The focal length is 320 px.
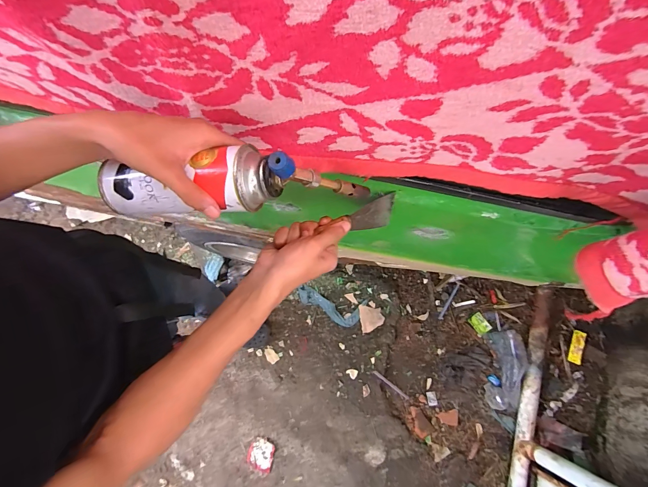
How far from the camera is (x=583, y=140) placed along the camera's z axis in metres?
0.298

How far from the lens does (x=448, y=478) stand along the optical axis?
1.161 m

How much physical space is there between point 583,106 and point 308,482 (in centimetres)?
134.9

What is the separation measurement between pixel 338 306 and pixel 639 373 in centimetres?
103.4

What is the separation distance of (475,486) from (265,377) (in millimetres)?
844

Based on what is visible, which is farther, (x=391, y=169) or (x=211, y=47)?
(x=391, y=169)

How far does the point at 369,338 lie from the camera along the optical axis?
1.274m

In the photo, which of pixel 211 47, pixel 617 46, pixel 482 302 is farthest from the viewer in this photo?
pixel 482 302

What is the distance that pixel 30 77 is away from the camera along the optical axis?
1.162 feet

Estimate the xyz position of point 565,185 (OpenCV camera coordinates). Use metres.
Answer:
(0.274, -0.066, 0.366)

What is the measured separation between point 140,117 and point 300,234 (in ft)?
0.659

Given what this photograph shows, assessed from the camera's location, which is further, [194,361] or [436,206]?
[436,206]

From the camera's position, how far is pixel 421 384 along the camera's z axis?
1.257 meters

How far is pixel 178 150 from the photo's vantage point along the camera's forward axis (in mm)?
295

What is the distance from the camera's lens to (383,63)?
0.265 meters

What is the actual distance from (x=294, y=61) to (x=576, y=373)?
1501mm

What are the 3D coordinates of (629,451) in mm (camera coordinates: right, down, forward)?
(988, 670, 1057)

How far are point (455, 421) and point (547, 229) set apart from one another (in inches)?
41.28

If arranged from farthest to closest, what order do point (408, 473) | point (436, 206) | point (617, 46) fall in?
point (408, 473) → point (436, 206) → point (617, 46)

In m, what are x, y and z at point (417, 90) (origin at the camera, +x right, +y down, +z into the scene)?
(0.082, -0.134, 0.282)

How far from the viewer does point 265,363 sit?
4.121 feet

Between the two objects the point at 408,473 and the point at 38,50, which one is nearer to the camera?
the point at 38,50

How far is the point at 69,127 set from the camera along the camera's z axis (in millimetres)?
279
